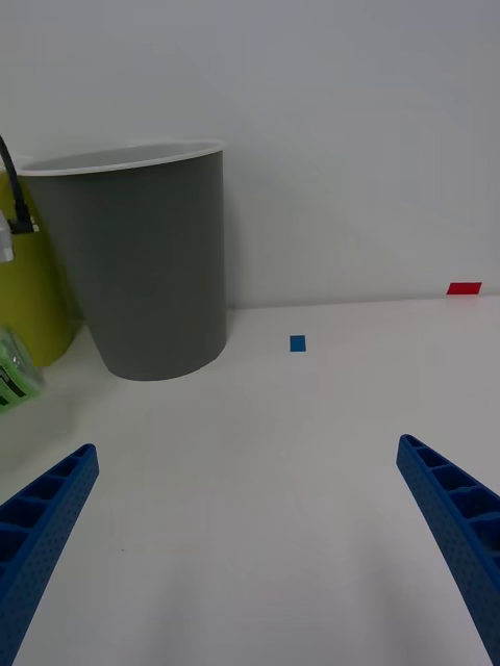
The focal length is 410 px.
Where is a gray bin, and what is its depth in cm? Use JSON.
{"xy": [145, 271], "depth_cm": 40.7}
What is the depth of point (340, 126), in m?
0.469
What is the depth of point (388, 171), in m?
0.490
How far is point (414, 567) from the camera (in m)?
0.259
